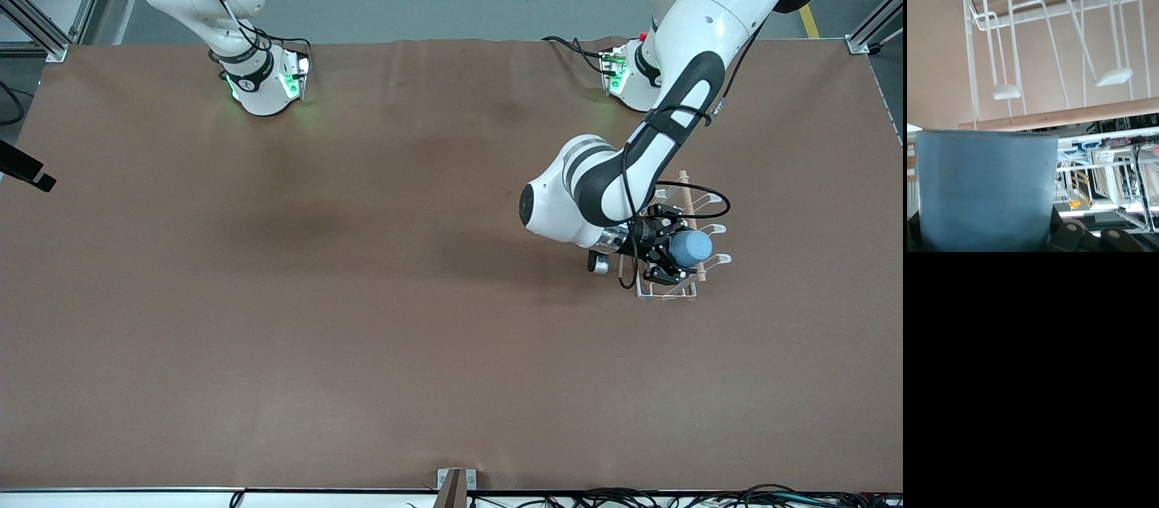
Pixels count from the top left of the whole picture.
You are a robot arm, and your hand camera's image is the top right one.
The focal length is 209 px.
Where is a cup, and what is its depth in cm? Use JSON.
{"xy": [985, 193], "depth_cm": 8.4}
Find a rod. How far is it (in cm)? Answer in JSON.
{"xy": [1087, 114], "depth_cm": 18.3}
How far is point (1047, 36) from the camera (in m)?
0.349
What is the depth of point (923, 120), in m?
0.752
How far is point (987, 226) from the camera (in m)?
0.085
